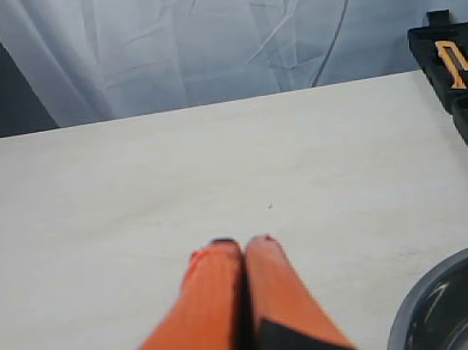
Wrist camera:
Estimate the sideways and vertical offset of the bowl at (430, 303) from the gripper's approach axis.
Move the gripper 4.3 inches right and 5.7 inches down.

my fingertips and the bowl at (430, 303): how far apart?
That's about 10.2 inches.

